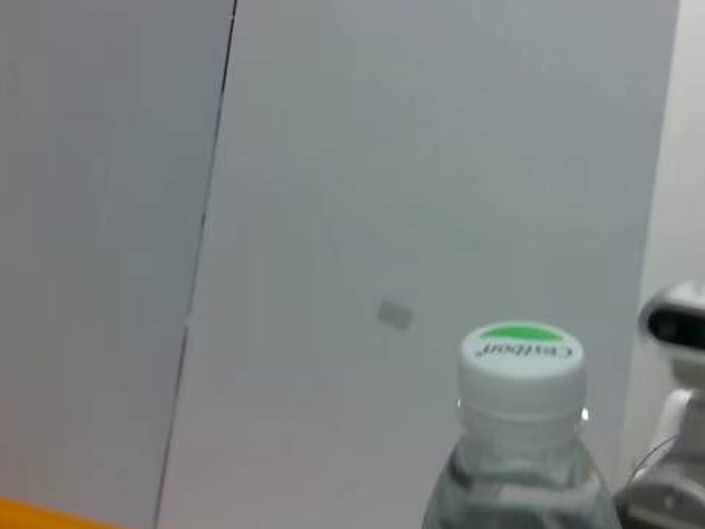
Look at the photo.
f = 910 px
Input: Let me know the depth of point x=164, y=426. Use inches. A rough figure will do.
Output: 34
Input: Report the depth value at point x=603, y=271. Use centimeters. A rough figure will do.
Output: 79
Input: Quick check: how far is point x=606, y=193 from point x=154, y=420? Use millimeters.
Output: 448
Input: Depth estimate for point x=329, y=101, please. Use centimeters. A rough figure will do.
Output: 84
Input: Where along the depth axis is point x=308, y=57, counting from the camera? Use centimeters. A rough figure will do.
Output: 85
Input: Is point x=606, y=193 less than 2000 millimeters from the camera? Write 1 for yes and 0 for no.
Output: 1
